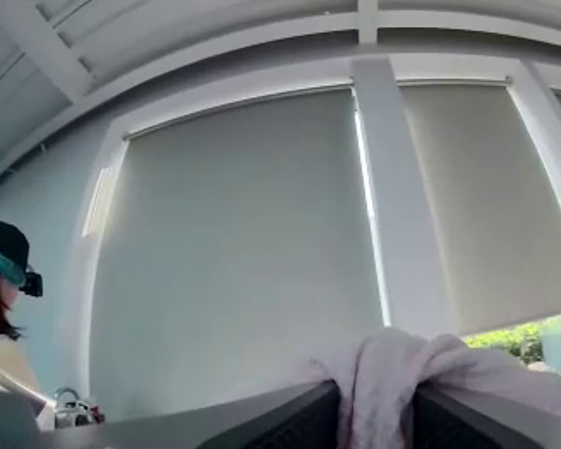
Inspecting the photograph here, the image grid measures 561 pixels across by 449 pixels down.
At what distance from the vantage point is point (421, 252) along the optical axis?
2.570 ft

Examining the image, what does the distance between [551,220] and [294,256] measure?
1232 mm

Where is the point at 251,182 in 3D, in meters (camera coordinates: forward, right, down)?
(1.332, -0.145, -0.204)

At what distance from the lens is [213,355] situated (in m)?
1.044

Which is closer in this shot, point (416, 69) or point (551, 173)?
point (551, 173)

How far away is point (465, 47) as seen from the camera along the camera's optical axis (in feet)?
3.644

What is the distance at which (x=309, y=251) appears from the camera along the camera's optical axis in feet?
3.595

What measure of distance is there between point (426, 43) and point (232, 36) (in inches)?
42.16

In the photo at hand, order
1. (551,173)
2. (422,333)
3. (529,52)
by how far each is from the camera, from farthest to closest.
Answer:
(529,52) > (551,173) > (422,333)

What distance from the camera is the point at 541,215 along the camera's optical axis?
795 millimetres

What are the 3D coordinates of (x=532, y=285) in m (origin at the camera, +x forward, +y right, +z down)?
(0.702, 1.013, 0.234)

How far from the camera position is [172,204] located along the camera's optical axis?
143.7 cm

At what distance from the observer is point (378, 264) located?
980mm

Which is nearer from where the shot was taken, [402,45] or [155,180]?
[402,45]

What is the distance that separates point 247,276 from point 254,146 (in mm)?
694

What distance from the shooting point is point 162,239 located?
1.367 metres

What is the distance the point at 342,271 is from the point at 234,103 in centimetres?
121.5

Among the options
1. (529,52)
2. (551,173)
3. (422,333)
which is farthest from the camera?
(529,52)

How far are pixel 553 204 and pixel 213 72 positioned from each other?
2011mm

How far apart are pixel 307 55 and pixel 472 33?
1041 millimetres

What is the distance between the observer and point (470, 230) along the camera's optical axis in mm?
886

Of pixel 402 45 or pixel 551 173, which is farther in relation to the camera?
pixel 402 45

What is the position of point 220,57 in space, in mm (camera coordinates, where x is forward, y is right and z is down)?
(1596, -431, -1034)
